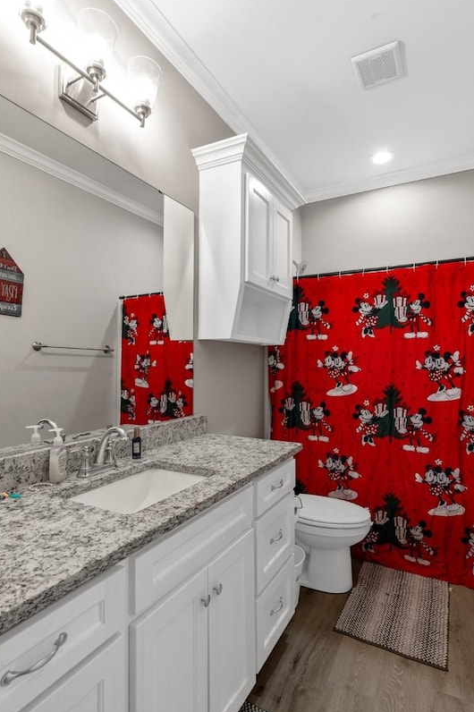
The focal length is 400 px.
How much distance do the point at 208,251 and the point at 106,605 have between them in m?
1.61

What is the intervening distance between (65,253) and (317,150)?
204 centimetres

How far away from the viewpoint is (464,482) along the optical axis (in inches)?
89.4

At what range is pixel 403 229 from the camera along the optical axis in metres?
2.96

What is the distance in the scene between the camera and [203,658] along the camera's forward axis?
3.54ft

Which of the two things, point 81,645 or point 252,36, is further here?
point 252,36

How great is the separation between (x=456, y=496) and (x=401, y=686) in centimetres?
110

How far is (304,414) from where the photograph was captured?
8.92ft

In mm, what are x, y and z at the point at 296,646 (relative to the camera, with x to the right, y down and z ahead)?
(269, 1314, 1760)

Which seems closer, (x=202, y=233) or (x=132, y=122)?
(x=132, y=122)

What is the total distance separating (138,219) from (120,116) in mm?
393

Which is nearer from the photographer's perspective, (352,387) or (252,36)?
(252,36)

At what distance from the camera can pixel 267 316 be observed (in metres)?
2.50

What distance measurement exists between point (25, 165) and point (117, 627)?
4.20ft

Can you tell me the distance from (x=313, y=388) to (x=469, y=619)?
147cm

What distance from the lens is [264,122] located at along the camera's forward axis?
243cm

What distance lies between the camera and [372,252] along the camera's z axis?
306cm

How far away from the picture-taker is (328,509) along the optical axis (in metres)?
2.28

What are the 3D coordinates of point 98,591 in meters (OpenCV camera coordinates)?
(-0.27, 0.46, 0.77)

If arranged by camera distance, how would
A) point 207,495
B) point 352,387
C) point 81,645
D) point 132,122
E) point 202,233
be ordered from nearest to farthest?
point 81,645 → point 207,495 → point 132,122 → point 202,233 → point 352,387

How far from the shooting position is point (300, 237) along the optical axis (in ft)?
10.9

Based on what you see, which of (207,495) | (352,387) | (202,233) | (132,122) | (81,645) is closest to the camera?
(81,645)

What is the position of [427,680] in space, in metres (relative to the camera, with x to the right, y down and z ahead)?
(0.77, 1.31, 1.57)
